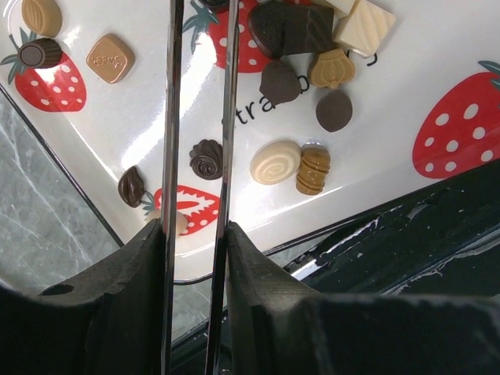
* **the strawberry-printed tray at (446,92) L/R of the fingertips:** right
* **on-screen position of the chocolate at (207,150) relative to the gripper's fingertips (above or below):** above
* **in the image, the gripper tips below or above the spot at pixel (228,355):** above
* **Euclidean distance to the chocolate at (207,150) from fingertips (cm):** 10.3
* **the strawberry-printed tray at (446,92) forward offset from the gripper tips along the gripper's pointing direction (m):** 0.102
